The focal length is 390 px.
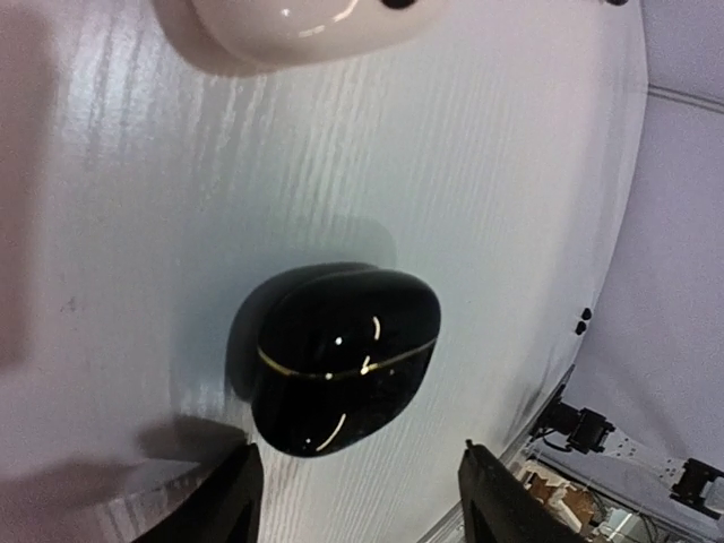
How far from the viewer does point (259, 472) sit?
0.09 meters

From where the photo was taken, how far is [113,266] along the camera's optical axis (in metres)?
0.06

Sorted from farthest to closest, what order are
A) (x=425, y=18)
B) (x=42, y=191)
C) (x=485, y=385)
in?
(x=485, y=385), (x=425, y=18), (x=42, y=191)

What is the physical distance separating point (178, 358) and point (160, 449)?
25 millimetres

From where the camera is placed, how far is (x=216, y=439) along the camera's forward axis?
8.4cm

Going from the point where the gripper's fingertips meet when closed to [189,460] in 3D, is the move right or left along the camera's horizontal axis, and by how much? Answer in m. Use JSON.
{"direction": "left", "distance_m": 0.041}

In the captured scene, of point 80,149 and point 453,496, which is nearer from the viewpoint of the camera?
point 80,149

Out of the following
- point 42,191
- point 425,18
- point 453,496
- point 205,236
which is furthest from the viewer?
point 453,496

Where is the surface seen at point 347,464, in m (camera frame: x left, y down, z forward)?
(0.004, 0.077, 0.137)

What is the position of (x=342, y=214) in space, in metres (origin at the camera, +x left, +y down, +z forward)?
(0.004, -0.012, 0.090)

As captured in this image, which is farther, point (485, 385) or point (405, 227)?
point (485, 385)

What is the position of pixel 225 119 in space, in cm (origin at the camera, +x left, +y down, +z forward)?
(2.3, -2.5, 6.1)

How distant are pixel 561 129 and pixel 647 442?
0.98 m

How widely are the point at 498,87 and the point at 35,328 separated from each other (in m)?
0.15

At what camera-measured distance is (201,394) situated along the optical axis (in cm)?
7.7

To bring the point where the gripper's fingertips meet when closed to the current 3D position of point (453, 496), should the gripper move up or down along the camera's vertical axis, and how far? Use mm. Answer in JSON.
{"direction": "down", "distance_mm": 172}

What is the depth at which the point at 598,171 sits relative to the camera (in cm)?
32.0

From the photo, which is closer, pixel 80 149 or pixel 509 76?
pixel 80 149

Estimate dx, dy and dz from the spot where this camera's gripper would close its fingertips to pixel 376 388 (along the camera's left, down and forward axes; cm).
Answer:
(-0.3, -2.7, -1.4)

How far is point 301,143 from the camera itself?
7.4 cm

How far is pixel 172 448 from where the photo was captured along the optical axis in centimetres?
7.4

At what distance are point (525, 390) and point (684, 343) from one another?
0.67m

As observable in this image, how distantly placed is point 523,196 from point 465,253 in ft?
0.18

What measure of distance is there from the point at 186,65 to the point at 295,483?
0.408ft

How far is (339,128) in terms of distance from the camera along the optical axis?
0.08 m

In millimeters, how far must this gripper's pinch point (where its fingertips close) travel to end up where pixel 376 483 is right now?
91

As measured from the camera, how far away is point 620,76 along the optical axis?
1.035 ft
